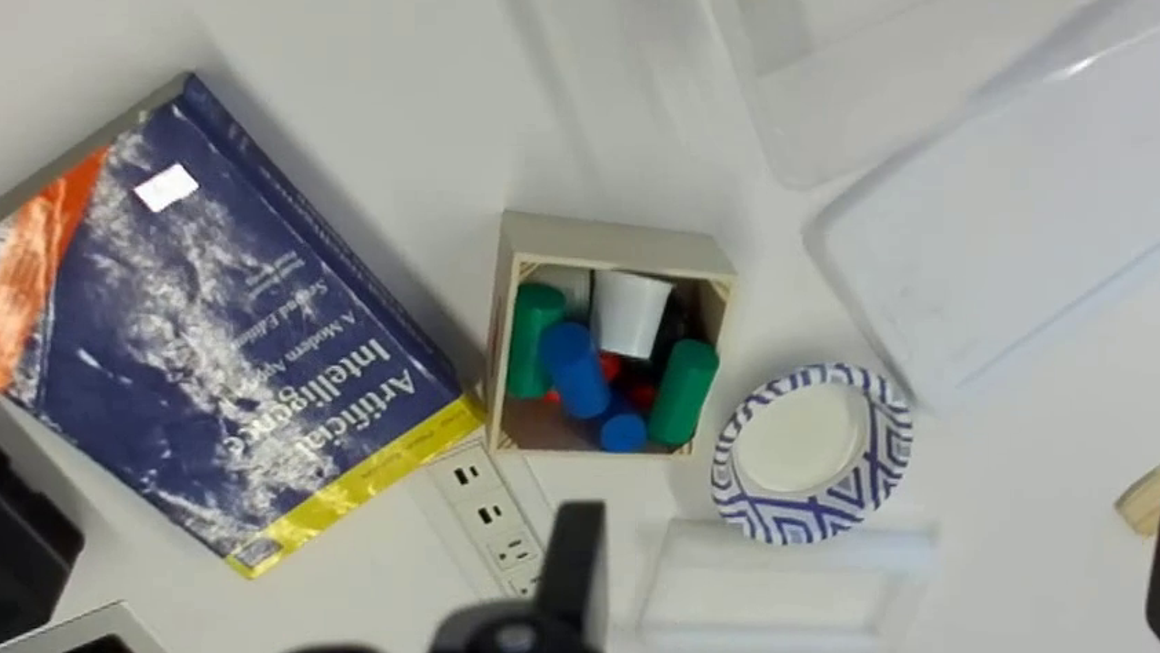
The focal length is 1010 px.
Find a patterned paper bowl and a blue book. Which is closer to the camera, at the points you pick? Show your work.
Patterned paper bowl: pixel (810, 528), depth ≈ 77.0 cm
Blue book: pixel (197, 312), depth ≈ 53.5 cm
Compare the depths: 53.5 < 77.0
Closer to the camera: blue book
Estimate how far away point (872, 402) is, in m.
0.737
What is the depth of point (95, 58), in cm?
49.9
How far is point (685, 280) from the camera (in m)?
0.627
